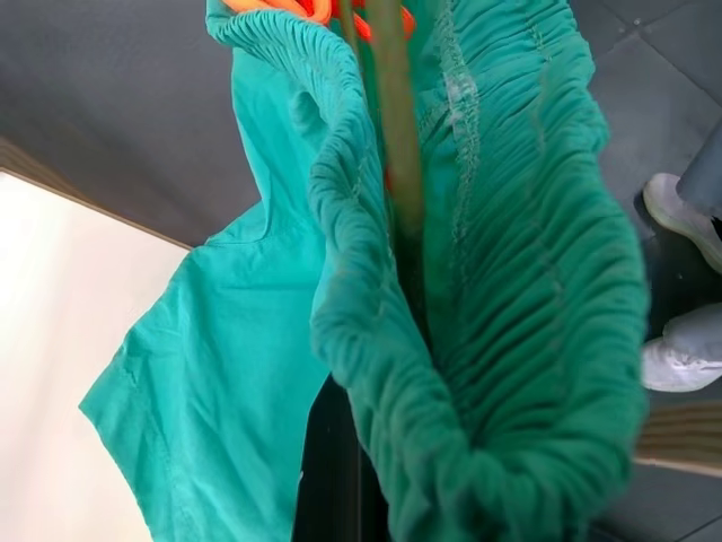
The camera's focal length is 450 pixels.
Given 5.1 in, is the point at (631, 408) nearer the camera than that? Yes
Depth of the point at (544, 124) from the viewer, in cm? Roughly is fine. Approximately 9 cm
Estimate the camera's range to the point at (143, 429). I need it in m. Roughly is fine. Approximately 0.20 m
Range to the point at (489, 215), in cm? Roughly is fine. Approximately 9 cm
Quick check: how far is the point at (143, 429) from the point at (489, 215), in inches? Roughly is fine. Approximately 7 in
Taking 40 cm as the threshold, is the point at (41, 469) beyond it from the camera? No
